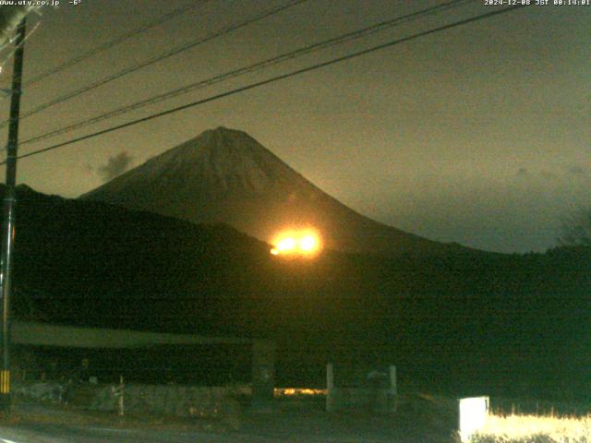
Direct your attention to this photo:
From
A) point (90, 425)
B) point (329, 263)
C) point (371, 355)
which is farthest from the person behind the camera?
point (329, 263)

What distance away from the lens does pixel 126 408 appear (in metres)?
22.1

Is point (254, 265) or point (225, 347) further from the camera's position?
point (254, 265)

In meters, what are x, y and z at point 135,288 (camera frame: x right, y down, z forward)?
(-9.42, 3.94, 46.28)

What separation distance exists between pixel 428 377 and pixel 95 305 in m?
19.6

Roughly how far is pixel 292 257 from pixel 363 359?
25.1 ft

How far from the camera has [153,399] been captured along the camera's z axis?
22281 mm

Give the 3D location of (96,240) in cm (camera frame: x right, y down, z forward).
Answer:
(-1408, 134, 5569)

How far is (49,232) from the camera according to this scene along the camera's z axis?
182 ft

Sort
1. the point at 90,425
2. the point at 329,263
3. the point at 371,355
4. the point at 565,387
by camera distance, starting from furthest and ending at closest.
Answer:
the point at 329,263 → the point at 371,355 → the point at 565,387 → the point at 90,425

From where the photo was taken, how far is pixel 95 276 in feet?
156

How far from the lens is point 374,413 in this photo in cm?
2192

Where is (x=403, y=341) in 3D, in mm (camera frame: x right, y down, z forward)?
(5243, 5828, 38344)

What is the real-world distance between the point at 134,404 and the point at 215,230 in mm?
38190

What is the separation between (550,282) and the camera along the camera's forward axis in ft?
120

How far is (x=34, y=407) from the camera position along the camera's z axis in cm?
2119

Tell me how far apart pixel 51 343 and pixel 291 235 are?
14652 mm

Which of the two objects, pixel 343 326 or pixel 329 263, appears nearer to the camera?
pixel 343 326

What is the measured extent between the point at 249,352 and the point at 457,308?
12.1 metres

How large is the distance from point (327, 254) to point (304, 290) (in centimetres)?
556

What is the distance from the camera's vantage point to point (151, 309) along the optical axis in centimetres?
4378

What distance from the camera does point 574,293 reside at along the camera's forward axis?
35375mm
